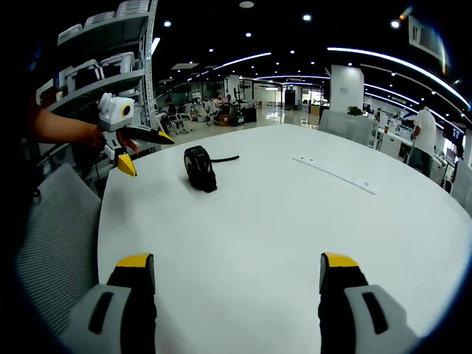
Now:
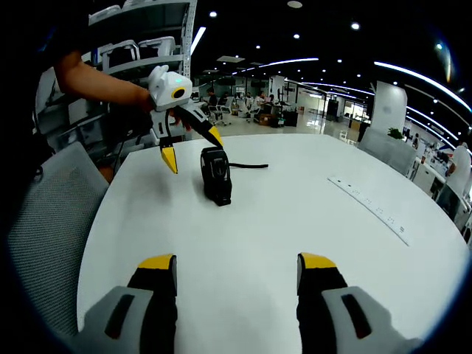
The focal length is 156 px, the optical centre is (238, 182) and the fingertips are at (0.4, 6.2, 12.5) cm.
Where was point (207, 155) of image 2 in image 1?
[191, 153]
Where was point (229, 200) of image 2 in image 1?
[215, 186]
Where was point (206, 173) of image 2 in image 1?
[192, 168]
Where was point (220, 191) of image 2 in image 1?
[207, 181]
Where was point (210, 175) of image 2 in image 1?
[196, 168]
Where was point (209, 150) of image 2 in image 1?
[192, 149]
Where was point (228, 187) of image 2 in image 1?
[213, 176]
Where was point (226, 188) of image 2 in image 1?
[211, 177]
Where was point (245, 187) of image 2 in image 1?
[224, 176]
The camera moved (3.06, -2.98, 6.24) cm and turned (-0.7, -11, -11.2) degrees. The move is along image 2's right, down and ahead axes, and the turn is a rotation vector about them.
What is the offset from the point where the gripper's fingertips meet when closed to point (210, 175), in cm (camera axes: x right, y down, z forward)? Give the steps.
In image 1: (196, 168)
Lens distortion: small
Corrected for the turn = (196, 168) rotated by (0.7, 11, 11.2) degrees = (230, 162)
Disparity in x = 230 - 210 = 20 px
Pixels from centre = 230 - 238 = -8 px
Depth = (focal length * move right - pixels from centre * move ahead) / disparity = (156 * 3.06 - (-8) * 6.24) / 20 = (477.36 - (-49.92)) / 20 = 527.28 / 20 = 26.4 cm
Right of the camera = (x - centre x) * depth / focal length = (210 - 238) * 26.4 / 156 = -4.7 cm
Down from the camera = (y - centre y) * depth / focal length = (175 - 182) * 26.4 / 156 = -1.2 cm
Offset = (right, down, depth) - fingertips = (-4.7, -1.2, 26.4) - (0.4, 6.2, 12.5) = (-5.1, -7.4, 13.9) cm
If I closed now, would that point be between the fingertips? no
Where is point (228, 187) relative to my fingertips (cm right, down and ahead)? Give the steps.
In image 1: (213, 176)
Lens distortion: too large to triangulate
Depth by eye ≈ 28.0 cm
Right of the camera = (x - centre x) * depth / focal length = (228 - 238) * 28.0 / 156 = -1.8 cm
Down from the camera = (y - centre y) * depth / focal length = (187 - 182) * 28.0 / 156 = 0.9 cm
Offset = (right, down, depth) - fingertips = (-1.8, 0.9, 28.0) - (0.4, 6.2, 12.5) = (-2.2, -5.3, 15.5) cm
If I closed now, would that point be between the fingertips? no
